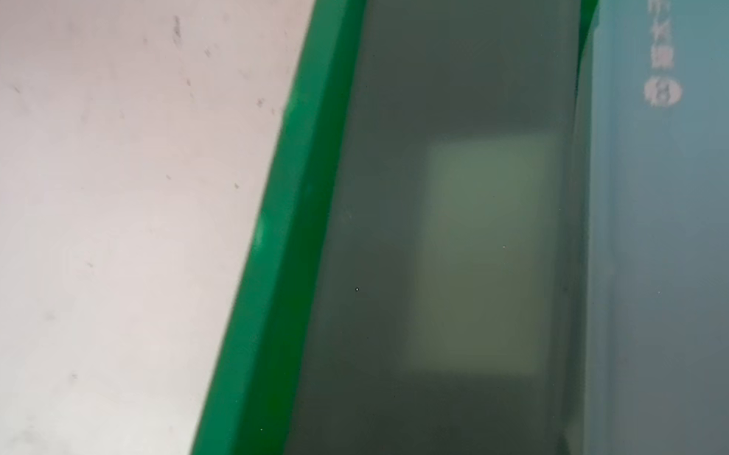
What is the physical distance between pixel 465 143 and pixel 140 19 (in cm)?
18.5

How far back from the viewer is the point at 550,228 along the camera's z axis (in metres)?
0.14

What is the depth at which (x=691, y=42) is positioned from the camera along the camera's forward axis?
0.493 feet

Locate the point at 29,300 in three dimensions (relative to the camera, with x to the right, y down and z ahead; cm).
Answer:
(-13.8, 2.9, 21.9)

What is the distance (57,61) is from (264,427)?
0.21m

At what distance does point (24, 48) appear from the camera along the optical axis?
263 mm

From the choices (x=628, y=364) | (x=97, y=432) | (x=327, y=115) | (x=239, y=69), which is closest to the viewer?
(x=628, y=364)

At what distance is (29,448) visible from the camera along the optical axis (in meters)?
0.20

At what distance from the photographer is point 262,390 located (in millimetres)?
138

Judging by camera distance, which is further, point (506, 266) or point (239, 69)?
point (239, 69)

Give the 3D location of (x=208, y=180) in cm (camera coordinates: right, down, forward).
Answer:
(-6.6, -1.9, 21.9)

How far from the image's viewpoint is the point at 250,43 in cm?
23.7

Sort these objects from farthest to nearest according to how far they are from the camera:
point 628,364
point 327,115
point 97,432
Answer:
point 97,432, point 327,115, point 628,364

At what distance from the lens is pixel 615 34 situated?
0.513 feet

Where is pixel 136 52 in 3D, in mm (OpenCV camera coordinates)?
(-107, -77, 249)

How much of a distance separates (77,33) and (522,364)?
10.03 inches

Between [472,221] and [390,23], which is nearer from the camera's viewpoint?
[472,221]

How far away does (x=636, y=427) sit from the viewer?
121 mm

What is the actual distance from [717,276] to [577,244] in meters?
0.04

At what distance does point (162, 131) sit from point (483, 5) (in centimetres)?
14.8

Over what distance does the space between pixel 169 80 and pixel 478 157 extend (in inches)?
6.22

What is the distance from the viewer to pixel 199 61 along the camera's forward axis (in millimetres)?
240

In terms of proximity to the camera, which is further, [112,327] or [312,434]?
[112,327]
